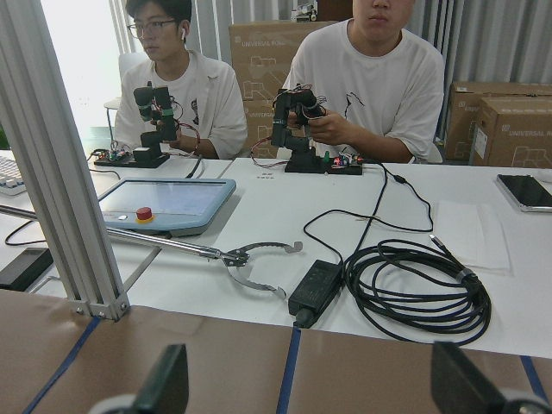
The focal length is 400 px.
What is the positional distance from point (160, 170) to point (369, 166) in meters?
0.56

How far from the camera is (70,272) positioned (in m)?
0.46

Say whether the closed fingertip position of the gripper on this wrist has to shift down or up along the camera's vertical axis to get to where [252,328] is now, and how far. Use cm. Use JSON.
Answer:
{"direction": "down", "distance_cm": 8.3}

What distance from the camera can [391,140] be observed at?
1.29 m

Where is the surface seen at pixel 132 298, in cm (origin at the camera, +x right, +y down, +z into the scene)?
(-23.2, 14.6, 63.9)

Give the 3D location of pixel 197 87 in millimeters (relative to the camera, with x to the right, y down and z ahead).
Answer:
(-281, -421, 1413)

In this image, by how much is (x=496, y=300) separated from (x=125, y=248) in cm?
63.6

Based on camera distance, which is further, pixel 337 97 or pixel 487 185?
pixel 337 97

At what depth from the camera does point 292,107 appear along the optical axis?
1.07 meters

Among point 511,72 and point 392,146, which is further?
point 511,72

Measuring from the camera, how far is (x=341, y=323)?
0.57 meters

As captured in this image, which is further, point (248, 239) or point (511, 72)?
point (511, 72)

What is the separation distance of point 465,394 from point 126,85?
1.54 meters

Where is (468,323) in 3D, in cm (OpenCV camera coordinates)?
(26.2, 16.0, 54.9)

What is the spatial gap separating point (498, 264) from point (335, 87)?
2.721 ft

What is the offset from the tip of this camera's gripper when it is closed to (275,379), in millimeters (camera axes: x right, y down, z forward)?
(-14, 116, 245)

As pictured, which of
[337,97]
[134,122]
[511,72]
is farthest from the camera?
[511,72]

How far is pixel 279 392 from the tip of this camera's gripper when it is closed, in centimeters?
26.2

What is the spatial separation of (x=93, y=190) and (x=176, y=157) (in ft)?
2.50

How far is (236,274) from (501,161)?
7.419 ft

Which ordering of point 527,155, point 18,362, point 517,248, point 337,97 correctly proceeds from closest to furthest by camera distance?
point 18,362
point 517,248
point 337,97
point 527,155

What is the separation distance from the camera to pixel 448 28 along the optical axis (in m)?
2.83

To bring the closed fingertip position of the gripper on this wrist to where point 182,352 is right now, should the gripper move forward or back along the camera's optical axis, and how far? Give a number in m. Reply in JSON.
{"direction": "back", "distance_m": 0.022}

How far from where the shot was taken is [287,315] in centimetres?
58.9

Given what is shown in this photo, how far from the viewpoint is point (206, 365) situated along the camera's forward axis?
423 mm

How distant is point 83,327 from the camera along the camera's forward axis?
0.47 m

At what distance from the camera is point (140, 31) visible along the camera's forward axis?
4.185 ft
